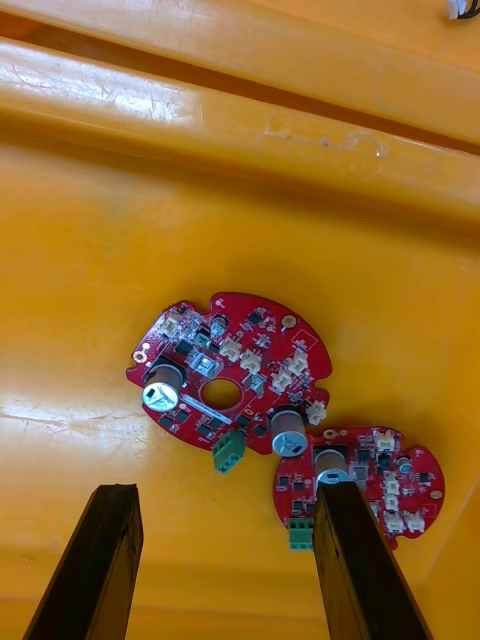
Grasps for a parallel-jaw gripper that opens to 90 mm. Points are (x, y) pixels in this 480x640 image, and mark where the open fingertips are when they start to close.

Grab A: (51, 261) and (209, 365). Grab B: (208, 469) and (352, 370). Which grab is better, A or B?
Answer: B

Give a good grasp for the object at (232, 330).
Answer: [[200, 418], [227, 258]]

